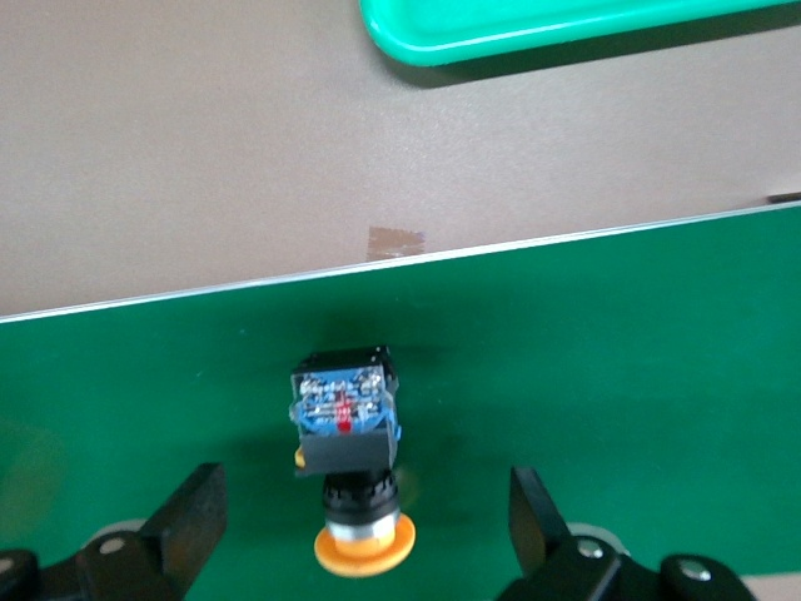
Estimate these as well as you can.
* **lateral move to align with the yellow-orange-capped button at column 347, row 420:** left by 0.007 m
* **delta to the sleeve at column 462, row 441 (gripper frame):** not in this picture
